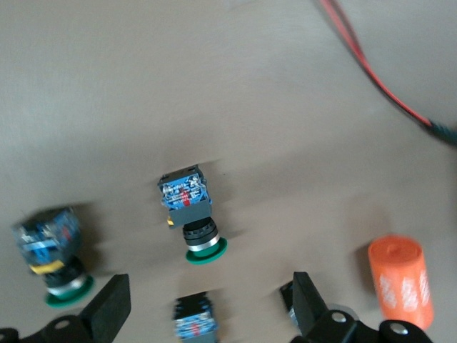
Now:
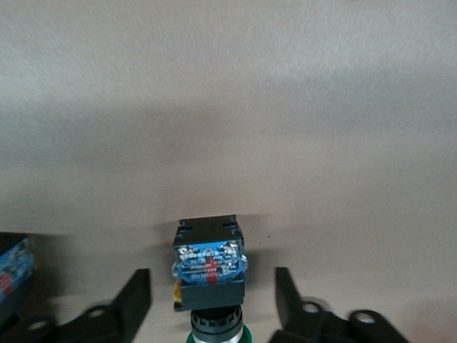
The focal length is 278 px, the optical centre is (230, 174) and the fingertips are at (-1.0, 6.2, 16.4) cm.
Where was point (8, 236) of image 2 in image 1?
[53, 210]
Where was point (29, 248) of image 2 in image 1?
[73, 212]
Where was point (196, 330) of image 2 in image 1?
[187, 240]
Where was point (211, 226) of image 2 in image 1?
[180, 172]
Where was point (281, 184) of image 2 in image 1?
[229, 141]
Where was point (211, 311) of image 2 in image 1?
[192, 224]
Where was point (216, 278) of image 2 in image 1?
[189, 201]
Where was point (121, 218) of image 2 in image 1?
[126, 181]
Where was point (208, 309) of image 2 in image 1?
[190, 223]
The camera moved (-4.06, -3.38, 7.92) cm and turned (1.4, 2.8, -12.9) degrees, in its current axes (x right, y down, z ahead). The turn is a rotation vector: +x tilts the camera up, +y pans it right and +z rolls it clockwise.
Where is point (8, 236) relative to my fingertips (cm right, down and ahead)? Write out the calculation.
In image 1: (53, 210)
Lens distortion: small
Corrected for the turn = (53, 210) rotated by (-1.4, -2.8, 12.9) degrees = (29, 175)
Parallax in y = 175 - 236 = -61 px
Pixels from centre = 175 - 174 = 1 px
Depth = (focal length · move down - pixels from centre · move ahead) / parallax = (278 · (-3.38) - 1 · 7.92) / (-61) = (-939.64 - 7.92) / (-61) = -947.56 / (-61) = 15.5 cm
Right of the camera ≈ -12.6 cm
Down from the camera ≈ 3.5 cm
Offset = (right, down, depth) - fingertips = (-12.6, 3.5, 15.5) - (-1.0, 6.2, 16.4) = (-11.6, -2.7, -0.9) cm
Between the fingers? no
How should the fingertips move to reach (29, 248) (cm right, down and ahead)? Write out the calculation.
In image 1: (73, 212)
Lens distortion: small
Corrected for the turn = (73, 212) rotated by (-1.4, -2.8, 12.9) degrees = (49, 181)
Parallax in y = 181 - 248 = -67 px
Pixels from centre = 181 - 174 = 7 px
Depth = (focal length · move down - pixels from centre · move ahead) / parallax = (278 · (-3.38) - 7 · 7.92) / (-67) = (-939.64 - 55.44) / (-67) = -995.08 / (-67) = 14.9 cm
Right of the camera = (x - centre x) · depth / focal length = (29 - 230) · 14.9 / 278 = -10.8 cm
Down from the camera = (y - centre y) · depth / focal length = (248 - 174) · 14.9 / 278 = 4.0 cm
Offset = (right, down, depth) - fingertips = (-10.8, 4.0, 14.9) - (-1.0, 6.2, 16.4) = (-9.8, -2.2, -1.5) cm
Between the fingers? no
